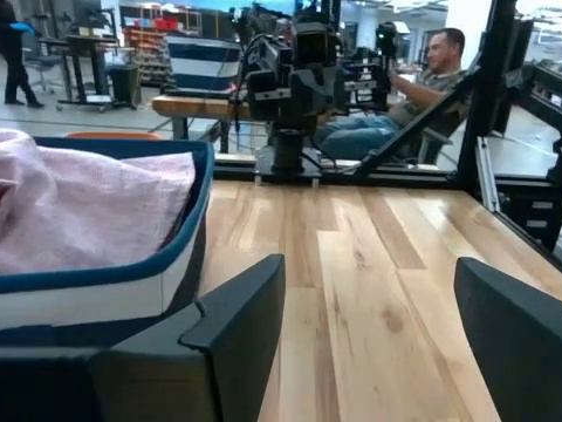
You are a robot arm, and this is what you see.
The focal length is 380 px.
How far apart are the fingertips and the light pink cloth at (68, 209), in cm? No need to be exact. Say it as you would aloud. twenty-six centimetres
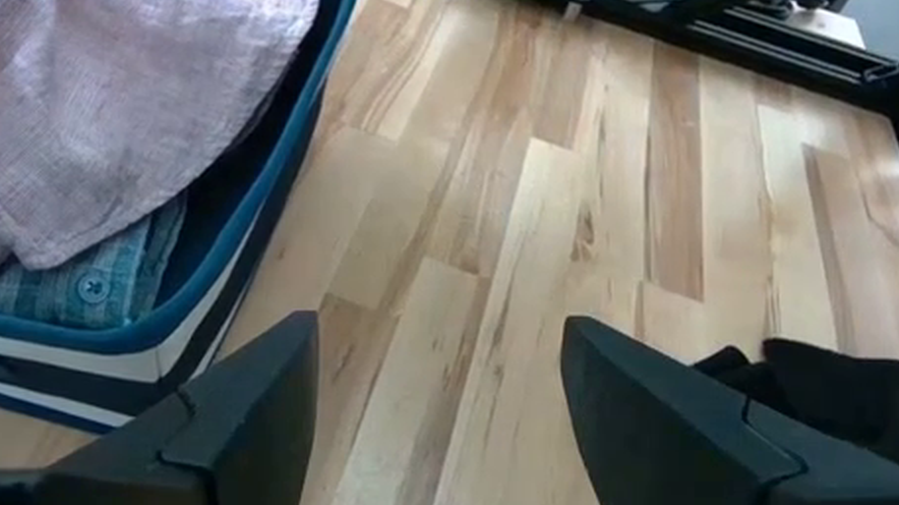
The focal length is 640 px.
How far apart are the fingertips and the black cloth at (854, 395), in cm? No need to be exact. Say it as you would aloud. thirty-seven centimetres
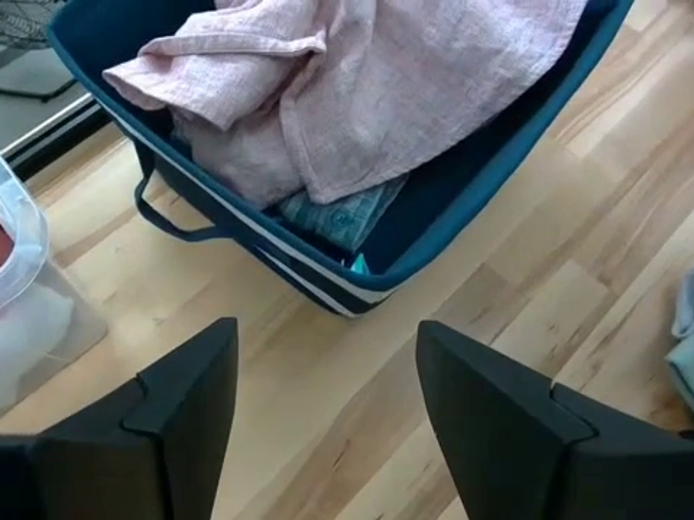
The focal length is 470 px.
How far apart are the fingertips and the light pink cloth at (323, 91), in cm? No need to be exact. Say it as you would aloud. twenty-two centimetres
